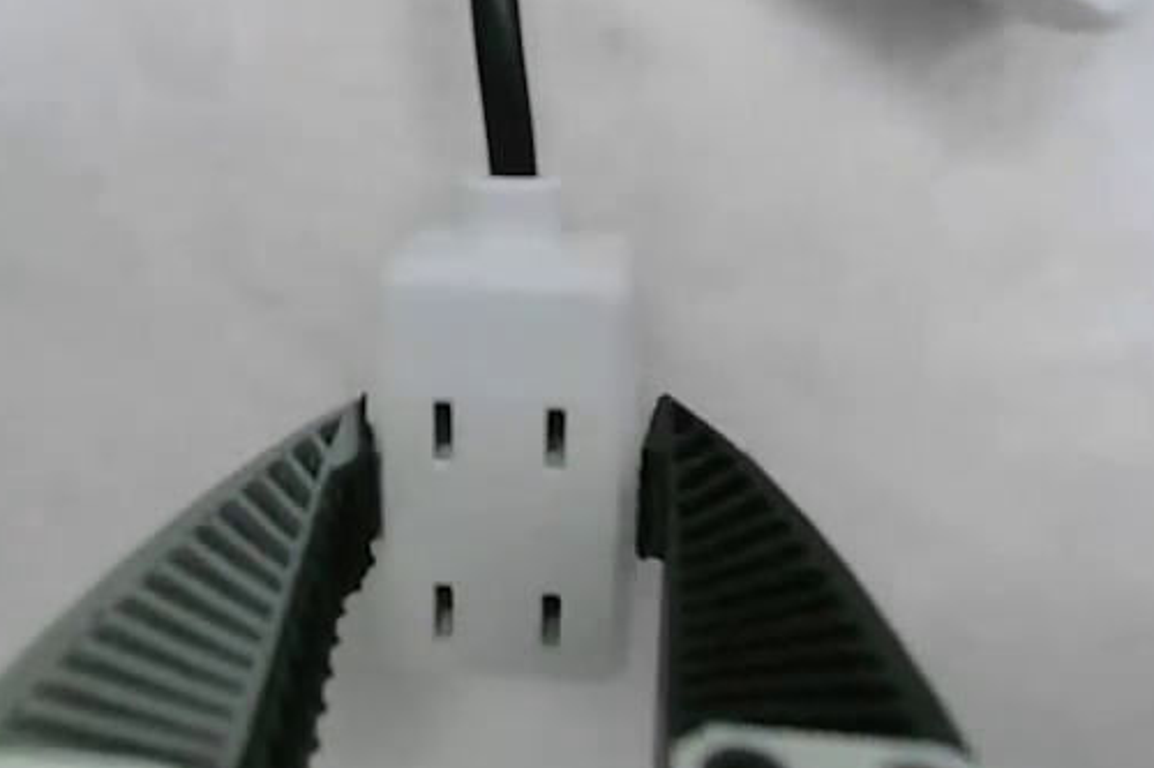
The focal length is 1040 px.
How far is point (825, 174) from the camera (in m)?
0.13
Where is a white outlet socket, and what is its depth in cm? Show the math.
Position in the image: (508, 317)
Opposite edges: (502, 669), (508, 178)
Size in the image = √((508 − 502)² + (669 − 178)²) = 491 px
Real size ≈ 5.5 cm
Distance = focal length × real size / size in the image = 1040 × 5.5 / 491 = 11.6 cm
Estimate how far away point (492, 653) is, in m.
0.12
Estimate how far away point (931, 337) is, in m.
0.13
